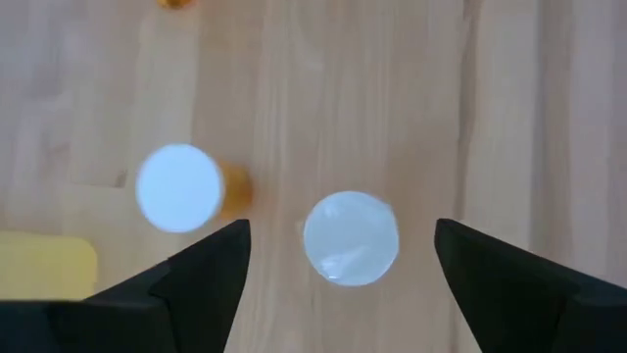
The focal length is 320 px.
Give your best guess for how wide the white cap at column 179, row 185 is. (Unit: millimetres)
Answer:
45 millimetres.
Guess how far the white cap at column 179, row 185 is from the lens. (Unit: millimetres)
Answer:
160 millimetres.
